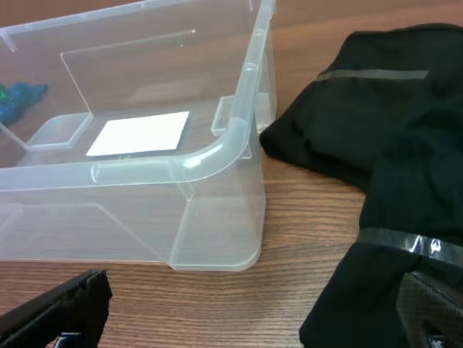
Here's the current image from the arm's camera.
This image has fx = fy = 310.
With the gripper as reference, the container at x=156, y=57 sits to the left.
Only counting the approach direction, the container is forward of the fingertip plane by 347 millimeters.
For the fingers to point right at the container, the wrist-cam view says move up.
